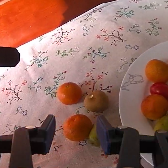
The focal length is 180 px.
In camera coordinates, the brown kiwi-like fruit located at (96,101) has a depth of 22 centimetres.
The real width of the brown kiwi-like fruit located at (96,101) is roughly 3 centimetres.
